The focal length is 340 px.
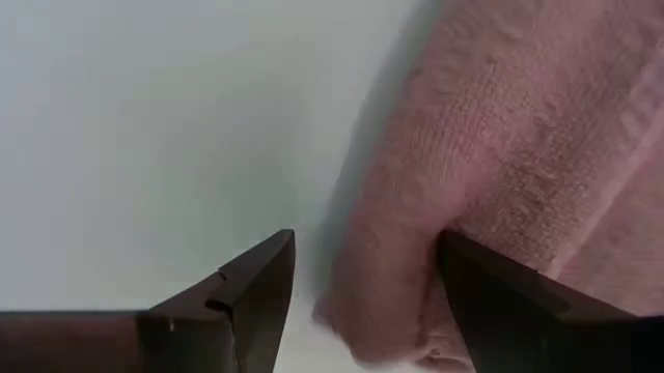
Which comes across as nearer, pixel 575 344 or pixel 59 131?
pixel 575 344

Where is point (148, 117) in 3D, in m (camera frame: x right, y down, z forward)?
(-0.066, -0.025, 0.120)

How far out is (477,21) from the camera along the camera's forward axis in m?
0.096

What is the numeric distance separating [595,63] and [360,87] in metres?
0.073

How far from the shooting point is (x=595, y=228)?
11.1 cm

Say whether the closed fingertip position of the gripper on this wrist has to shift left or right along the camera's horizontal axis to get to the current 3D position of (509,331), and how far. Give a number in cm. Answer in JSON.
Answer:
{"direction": "right", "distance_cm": 2.6}

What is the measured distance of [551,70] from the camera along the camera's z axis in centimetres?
9.7

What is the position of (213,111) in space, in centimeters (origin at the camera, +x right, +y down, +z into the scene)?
(-4.4, -2.8, 12.3)

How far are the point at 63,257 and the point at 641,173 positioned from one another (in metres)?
0.198

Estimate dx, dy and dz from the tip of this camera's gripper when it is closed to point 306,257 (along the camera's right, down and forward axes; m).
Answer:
(-0.021, 0.009, 0.026)

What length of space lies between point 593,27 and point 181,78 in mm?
131

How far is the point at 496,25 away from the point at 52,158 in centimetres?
15.0

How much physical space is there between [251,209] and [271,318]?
58 millimetres

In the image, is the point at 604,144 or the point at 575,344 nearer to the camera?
the point at 575,344

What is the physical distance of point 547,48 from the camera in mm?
96

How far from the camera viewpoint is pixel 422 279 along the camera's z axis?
0.109m

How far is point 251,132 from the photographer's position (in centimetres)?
12.7

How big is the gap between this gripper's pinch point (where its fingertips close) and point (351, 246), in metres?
0.005

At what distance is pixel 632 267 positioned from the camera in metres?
0.115

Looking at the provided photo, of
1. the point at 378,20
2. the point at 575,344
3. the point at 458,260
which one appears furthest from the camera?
the point at 378,20

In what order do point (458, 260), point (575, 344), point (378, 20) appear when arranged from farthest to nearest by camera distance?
point (378, 20), point (458, 260), point (575, 344)

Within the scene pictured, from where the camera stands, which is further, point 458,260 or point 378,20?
point 378,20

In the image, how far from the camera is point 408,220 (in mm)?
104

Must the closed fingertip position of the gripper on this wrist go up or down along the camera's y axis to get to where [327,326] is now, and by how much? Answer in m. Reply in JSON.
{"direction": "down", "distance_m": 0.040}

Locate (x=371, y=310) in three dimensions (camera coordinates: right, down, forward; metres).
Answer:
(0.013, 0.041, 0.112)

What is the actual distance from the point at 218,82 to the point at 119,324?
0.341 feet

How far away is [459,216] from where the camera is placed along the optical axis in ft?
0.353
